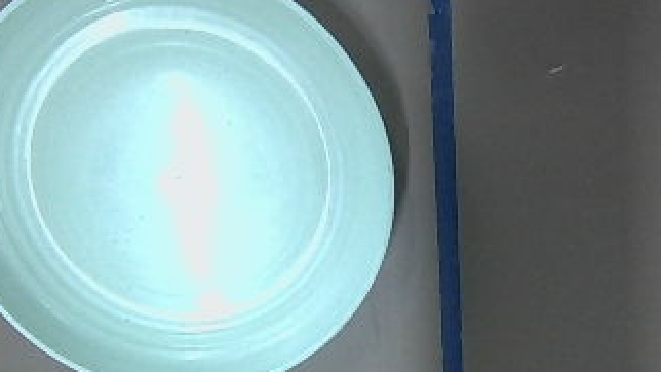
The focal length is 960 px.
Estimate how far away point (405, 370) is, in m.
0.476
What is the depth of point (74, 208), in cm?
44.0
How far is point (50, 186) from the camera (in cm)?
43.6
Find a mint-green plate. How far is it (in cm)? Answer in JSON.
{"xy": [167, 167], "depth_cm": 43.4}
